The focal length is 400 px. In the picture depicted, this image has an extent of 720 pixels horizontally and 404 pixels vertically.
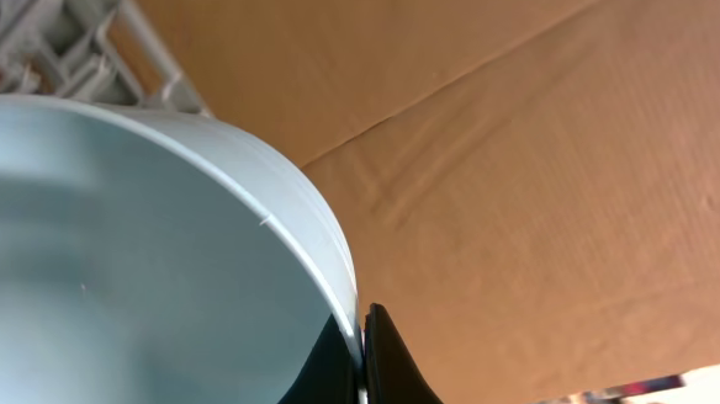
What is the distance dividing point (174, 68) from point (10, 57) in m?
0.11

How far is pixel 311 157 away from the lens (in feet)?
1.37

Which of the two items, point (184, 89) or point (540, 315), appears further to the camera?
point (540, 315)

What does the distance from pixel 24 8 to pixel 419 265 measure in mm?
408

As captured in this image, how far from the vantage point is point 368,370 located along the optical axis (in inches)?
2.80

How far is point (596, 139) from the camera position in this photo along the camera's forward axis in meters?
0.35

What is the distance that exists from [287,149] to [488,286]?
26.3 centimetres

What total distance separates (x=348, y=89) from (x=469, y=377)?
386mm

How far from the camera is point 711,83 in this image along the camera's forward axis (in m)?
0.31

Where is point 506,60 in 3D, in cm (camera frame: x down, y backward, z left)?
(-11.9, -33.7, -12.3)

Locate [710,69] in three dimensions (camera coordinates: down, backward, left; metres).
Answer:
(-0.102, -0.309, -0.268)

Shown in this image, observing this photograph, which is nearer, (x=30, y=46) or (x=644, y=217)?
(x=30, y=46)

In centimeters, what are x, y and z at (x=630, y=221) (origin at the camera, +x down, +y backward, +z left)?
(1.8, -37.5, -25.1)

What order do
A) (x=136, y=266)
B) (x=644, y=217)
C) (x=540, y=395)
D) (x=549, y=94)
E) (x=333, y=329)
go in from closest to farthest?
(x=333, y=329), (x=136, y=266), (x=549, y=94), (x=644, y=217), (x=540, y=395)

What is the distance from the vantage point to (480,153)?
14.88 inches

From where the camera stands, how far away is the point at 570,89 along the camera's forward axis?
336 mm

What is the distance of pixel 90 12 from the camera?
0.29 meters

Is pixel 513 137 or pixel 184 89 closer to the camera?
pixel 184 89

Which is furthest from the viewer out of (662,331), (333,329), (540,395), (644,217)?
(540,395)

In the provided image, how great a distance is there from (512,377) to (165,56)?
51.3 cm

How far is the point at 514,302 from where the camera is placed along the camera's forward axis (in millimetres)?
445

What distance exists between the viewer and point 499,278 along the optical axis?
0.43 metres

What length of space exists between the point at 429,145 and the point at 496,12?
12.6 centimetres
